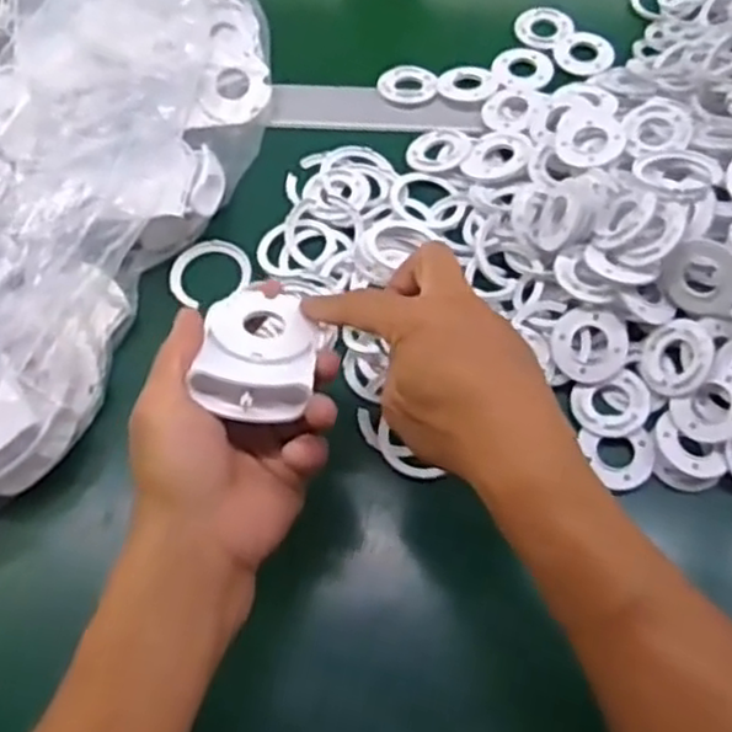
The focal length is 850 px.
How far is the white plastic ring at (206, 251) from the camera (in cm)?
55.6
